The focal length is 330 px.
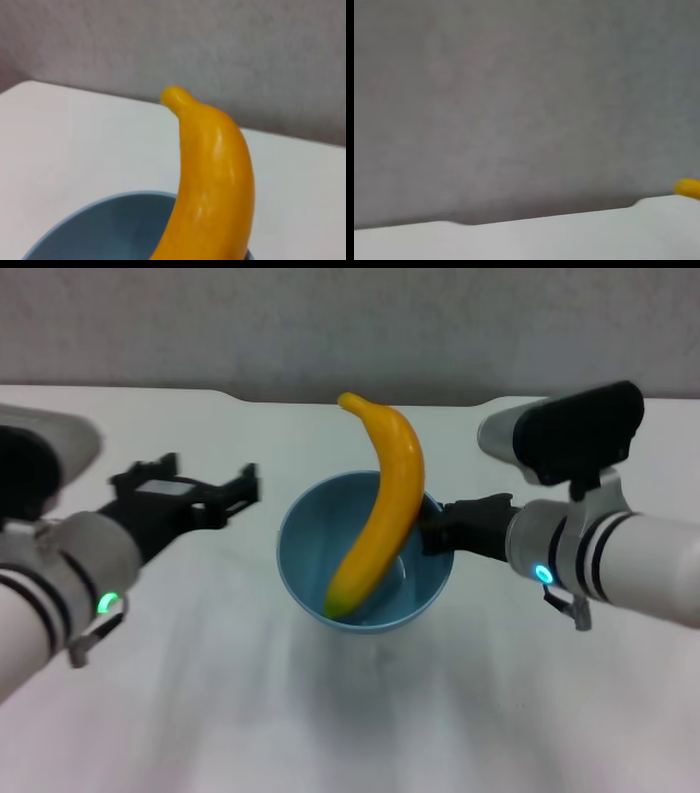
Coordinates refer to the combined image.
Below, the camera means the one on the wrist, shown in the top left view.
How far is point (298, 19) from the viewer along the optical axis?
1.448 feet

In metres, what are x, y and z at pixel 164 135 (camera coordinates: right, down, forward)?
(-0.021, 0.008, 0.564)

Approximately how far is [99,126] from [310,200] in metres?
0.378

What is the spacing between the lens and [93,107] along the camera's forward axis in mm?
670

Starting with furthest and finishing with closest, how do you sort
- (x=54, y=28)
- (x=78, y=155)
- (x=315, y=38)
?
(x=54, y=28) → (x=78, y=155) → (x=315, y=38)

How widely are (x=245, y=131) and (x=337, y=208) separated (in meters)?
0.194

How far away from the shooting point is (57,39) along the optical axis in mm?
677

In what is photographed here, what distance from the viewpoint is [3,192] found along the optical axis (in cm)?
47.4

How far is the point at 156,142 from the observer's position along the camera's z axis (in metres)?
0.545

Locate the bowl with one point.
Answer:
(102, 225)

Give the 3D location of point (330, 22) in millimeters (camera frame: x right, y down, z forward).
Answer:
(198, -139, 426)

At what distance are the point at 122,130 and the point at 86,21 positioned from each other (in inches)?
8.52

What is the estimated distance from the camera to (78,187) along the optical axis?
0.469m

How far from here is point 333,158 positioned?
0.474m

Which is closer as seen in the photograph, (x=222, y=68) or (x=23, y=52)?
(x=222, y=68)

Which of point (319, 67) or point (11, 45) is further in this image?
point (11, 45)

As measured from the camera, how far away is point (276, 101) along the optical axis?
526 mm

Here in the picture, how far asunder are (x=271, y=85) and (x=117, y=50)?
0.292 meters
